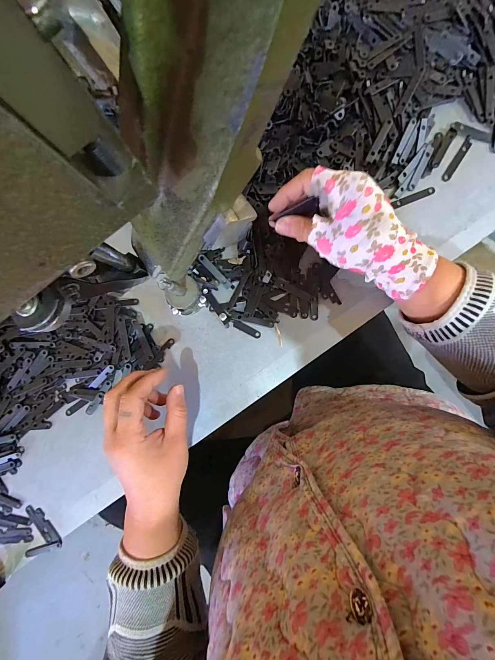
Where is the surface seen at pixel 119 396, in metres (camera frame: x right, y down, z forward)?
(-0.117, 0.061, 0.268)

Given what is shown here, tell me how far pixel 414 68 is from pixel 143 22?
36.7 centimetres

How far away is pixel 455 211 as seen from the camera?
32.3cm

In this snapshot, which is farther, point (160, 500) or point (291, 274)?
point (291, 274)

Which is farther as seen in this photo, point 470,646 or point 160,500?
point 160,500

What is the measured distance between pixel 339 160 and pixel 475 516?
33.3cm

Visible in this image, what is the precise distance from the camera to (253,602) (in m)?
0.205

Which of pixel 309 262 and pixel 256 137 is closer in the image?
pixel 256 137

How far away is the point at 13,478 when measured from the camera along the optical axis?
36.6cm

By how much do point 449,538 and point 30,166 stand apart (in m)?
0.245

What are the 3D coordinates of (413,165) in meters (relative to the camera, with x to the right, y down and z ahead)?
(0.184, -0.183, 0.323)

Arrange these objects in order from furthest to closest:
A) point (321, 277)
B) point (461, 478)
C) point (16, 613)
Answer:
point (16, 613) → point (321, 277) → point (461, 478)

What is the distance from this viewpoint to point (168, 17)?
0.082 meters

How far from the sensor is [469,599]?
0.142m

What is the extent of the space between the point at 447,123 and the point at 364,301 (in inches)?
8.59

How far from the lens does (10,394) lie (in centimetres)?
35.9

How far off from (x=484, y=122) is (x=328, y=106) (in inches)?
6.82

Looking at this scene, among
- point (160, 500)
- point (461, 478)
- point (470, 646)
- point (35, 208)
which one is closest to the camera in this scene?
point (35, 208)

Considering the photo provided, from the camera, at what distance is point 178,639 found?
271 millimetres

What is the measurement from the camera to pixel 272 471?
30.1 cm

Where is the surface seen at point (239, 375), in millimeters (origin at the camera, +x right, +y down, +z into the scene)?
(-9, 53, 340)

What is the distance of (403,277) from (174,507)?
0.296 m

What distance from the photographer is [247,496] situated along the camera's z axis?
311mm
